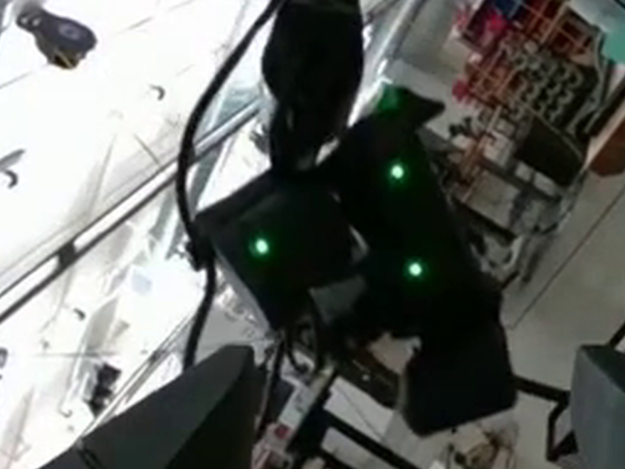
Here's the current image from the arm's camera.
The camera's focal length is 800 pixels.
**depth of the point at (329,50)**
The depth is 0.41 m.

**i need the depth for the point at (184,85)**
Close to 4.98 m.

**Would you say the point at (243,248) or the point at (201,16) is farther from the camera?**
Probably the point at (201,16).

**Need to know if the point at (6,299) is further from the camera than the point at (166,109).**
no

**Based on this photo, what's the distance between the point at (329,50) and the point at (97,16)?**
It comes to 3.89 m.

**How far away does the point at (97,16) sit from the point where this was shot?**
4.01 m or so.

